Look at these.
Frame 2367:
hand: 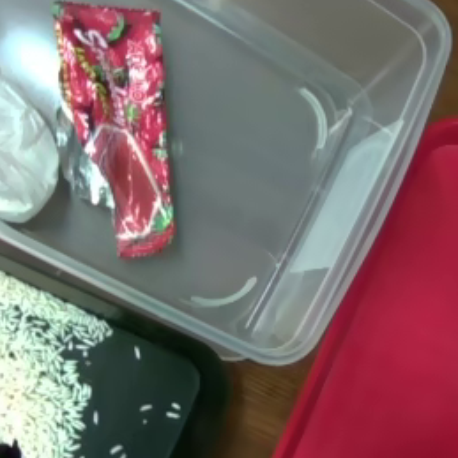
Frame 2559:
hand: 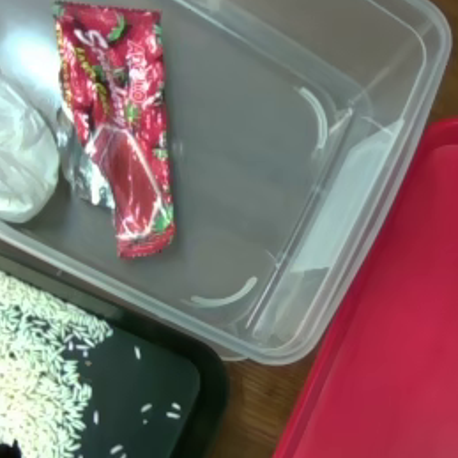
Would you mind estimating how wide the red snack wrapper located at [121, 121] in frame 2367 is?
Roughly 4.9 centimetres

